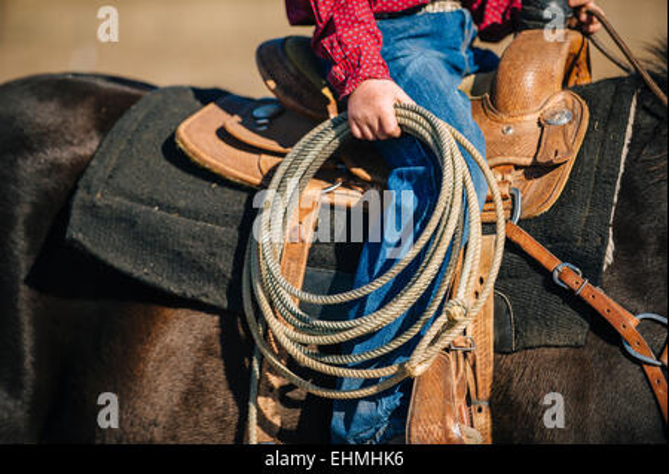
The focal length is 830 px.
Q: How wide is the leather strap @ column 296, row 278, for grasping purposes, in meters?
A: 0.048 meters
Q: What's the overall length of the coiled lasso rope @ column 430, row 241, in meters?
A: 0.495 meters
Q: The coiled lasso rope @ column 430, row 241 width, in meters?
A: 0.325 meters
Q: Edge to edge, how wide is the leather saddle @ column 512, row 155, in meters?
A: 0.714 meters
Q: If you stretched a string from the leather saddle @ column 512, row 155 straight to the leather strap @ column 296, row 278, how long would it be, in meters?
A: 0.356 meters
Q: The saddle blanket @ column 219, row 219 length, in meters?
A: 0.808 meters
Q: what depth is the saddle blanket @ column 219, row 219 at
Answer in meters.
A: 1.246 meters
